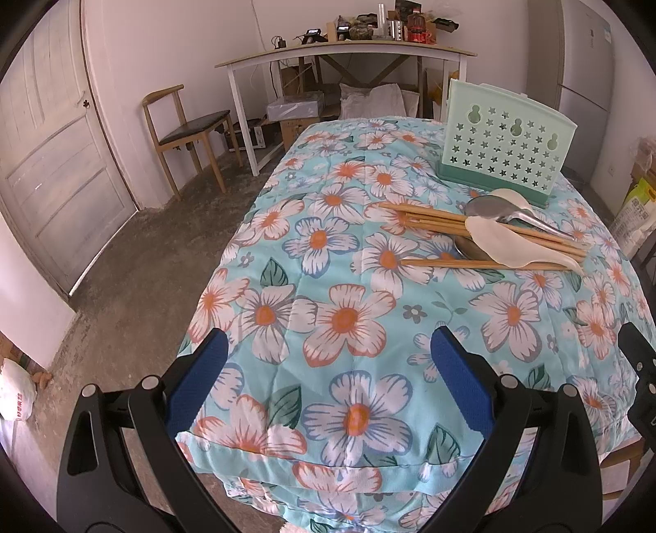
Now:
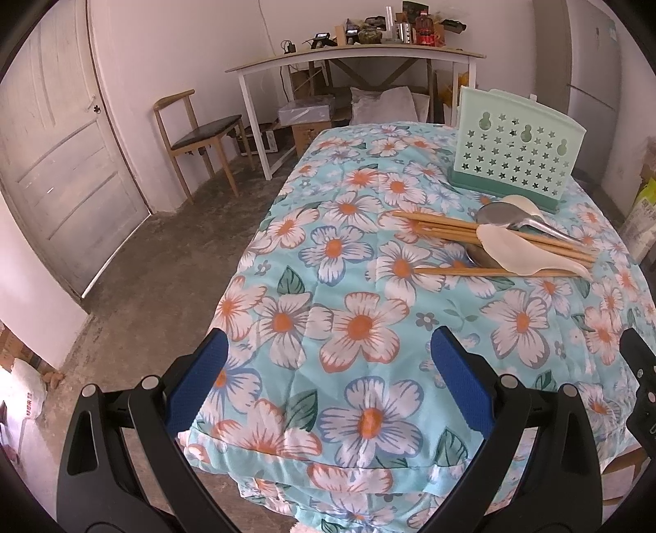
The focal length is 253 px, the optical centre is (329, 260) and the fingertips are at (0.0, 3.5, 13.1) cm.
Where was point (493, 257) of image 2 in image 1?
[483, 249]
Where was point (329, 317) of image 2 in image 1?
[313, 310]
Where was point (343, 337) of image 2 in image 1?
[328, 330]
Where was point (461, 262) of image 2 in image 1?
[449, 254]
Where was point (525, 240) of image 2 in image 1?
[515, 233]
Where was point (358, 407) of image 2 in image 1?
[344, 403]
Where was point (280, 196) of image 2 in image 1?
[265, 189]
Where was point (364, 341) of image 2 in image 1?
[349, 334]
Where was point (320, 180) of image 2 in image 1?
[306, 172]
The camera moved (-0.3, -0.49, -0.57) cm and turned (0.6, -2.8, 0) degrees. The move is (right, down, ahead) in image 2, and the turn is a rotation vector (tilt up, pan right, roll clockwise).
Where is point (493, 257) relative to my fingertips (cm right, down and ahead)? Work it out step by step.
Same point in image 1: (483, 249)
Lens distortion: too large to triangulate
Depth by eye ≈ 18.4 cm
Right of the camera ≈ 14.1 cm
Down from the camera ≈ -0.3 cm
From the fingertips = (right, down, depth) - fingertips = (14.1, -0.3, 18.4) - (0.0, 3.5, 13.1) = (14.1, -3.8, 5.3) cm
Between the fingers? no
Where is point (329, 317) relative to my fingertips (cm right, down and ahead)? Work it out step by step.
Same point in image 1: (313, 310)
Lens distortion: small
With the camera's turn undone = (313, 310) rotated by (-0.6, 2.8, 0) degrees = (325, 313)
Parallax in x = 325 - 329 = -4 px, too small to triangulate
Depth by eye ≈ 18.8 cm
Right of the camera = (x - centre x) * depth / focal length = (329 - 329) * 18.8 / 253 = 0.0 cm
Down from the camera = (y - centre y) * depth / focal length = (317 - 260) * 18.8 / 253 = 4.2 cm
From the fingertips = (right, down, depth) - fingertips = (0.0, 4.2, 18.8) - (0.0, 3.5, 13.1) = (0.0, 0.7, 5.7) cm
Between the fingers? no
